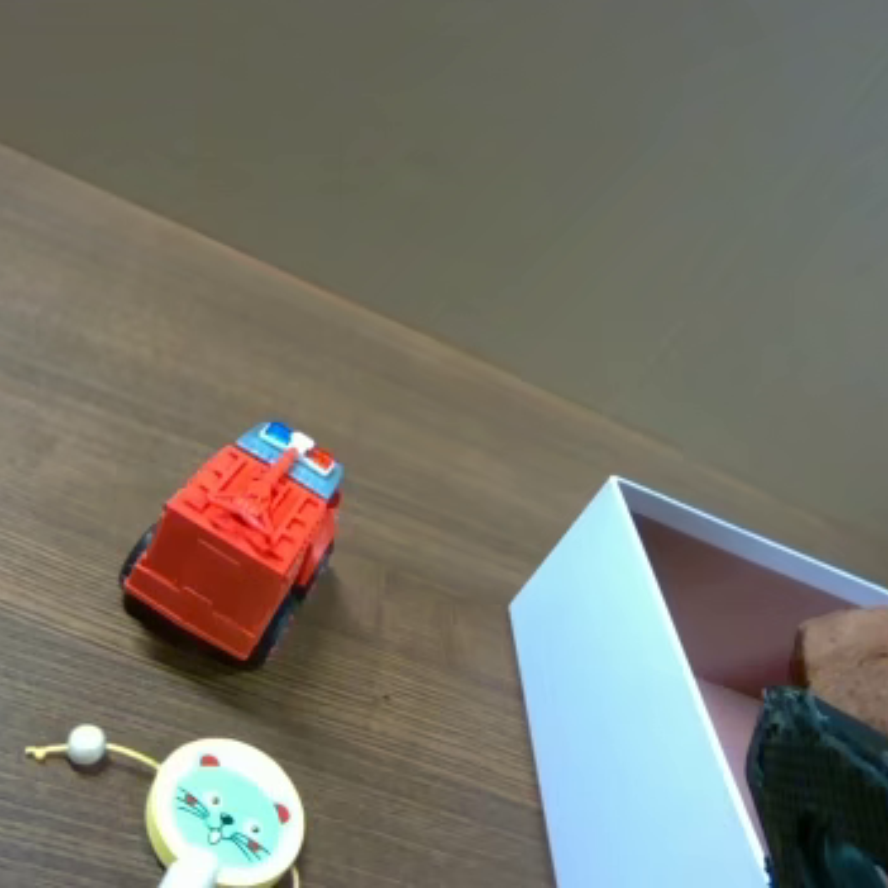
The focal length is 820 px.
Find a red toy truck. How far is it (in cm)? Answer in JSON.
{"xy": [226, 560], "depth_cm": 27.0}
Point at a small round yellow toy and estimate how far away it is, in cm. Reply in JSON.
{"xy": [226, 820], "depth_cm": 25.2}
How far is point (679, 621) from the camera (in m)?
0.411
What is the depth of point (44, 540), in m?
0.317
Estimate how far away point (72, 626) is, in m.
0.293
